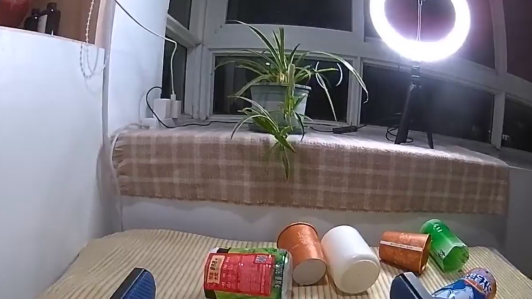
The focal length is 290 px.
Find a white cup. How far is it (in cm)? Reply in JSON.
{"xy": [352, 262], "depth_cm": 37.2}
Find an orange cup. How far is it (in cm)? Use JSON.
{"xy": [298, 238], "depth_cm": 43.1}
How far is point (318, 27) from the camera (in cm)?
116.5
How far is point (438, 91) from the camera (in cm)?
123.6
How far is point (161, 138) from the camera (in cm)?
54.5
